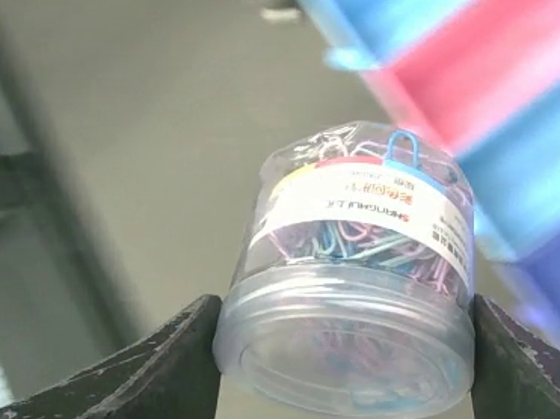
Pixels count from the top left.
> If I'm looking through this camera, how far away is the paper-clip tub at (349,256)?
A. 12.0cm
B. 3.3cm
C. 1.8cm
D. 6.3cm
A
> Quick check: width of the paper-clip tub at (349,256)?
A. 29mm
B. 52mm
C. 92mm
B
